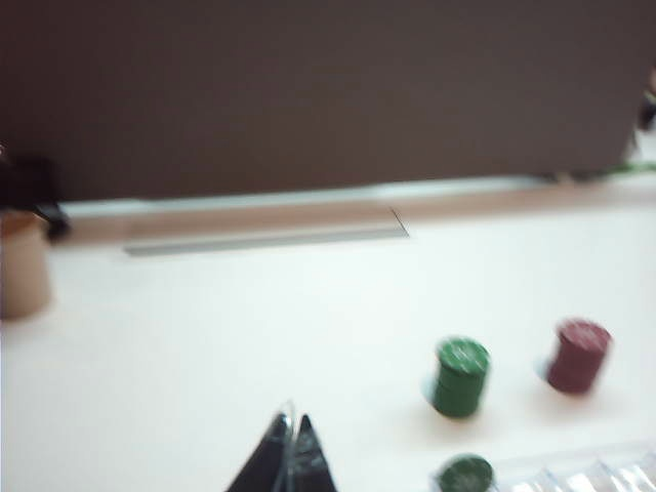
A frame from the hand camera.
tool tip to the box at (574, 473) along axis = 147 millimeters
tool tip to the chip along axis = 126 millimeters
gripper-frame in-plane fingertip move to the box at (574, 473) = right 174 millimeters, down 218 millimeters
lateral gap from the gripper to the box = right 174 millimeters
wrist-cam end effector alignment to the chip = right 90 millimeters, down 189 millimeters
